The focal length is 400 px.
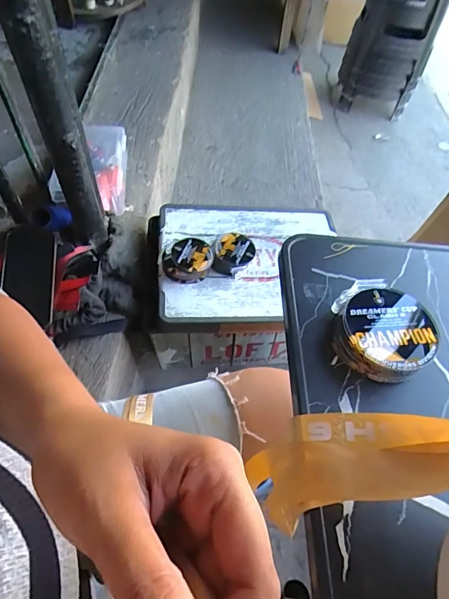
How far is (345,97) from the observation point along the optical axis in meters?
1.778

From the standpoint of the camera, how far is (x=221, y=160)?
1235 millimetres

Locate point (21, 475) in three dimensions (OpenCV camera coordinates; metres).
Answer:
(-0.162, 0.140, 0.317)

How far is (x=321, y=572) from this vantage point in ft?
0.771

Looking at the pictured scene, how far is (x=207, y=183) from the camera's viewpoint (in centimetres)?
117.3

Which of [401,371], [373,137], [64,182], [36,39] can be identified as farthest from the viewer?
[373,137]

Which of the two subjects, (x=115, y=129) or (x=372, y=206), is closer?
(x=115, y=129)

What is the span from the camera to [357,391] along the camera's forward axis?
30.5cm

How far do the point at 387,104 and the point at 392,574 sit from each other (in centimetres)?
190.9

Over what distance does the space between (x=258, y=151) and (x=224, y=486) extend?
48.94 inches

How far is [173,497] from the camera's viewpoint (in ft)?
0.486

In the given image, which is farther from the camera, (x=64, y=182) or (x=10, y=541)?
(x=64, y=182)

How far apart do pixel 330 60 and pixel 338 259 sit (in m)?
2.004

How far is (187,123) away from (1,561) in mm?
1246

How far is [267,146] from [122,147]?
54.7 cm

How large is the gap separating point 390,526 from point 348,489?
0.134 feet

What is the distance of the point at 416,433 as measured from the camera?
0.816ft

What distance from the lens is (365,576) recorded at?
23.4 cm

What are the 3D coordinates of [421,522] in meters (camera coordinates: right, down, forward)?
(0.127, 0.143, 0.255)

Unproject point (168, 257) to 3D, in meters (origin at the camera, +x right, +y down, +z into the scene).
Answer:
(-0.100, -0.075, 0.705)

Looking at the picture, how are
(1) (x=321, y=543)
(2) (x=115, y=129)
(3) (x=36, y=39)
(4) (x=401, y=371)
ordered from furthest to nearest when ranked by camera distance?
(2) (x=115, y=129) > (3) (x=36, y=39) > (4) (x=401, y=371) > (1) (x=321, y=543)

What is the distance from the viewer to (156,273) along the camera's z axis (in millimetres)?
734

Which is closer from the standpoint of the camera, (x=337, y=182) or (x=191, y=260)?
(x=191, y=260)
